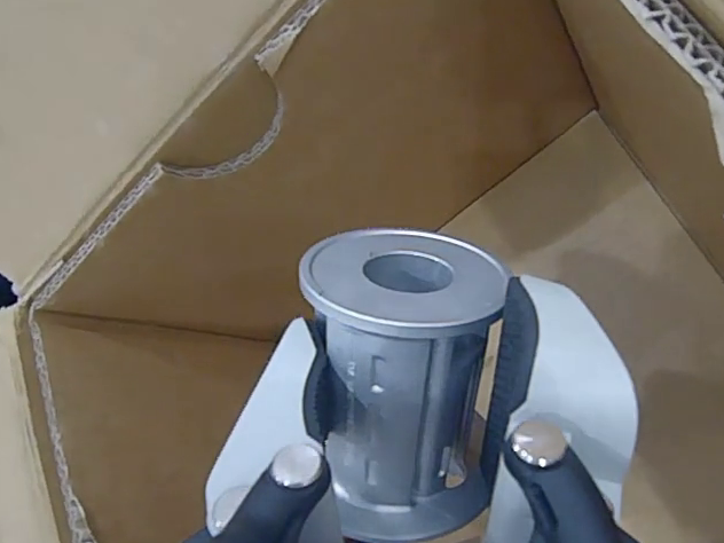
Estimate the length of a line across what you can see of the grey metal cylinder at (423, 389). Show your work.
Real span ≈ 7.0 cm
Endpoints: (396, 229), (447, 532)
Apparent span = √((447 − 396)² + (532 − 229)²) = 307 px
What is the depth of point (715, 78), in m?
0.099
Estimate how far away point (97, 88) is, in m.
0.168
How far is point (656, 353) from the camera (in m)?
0.242
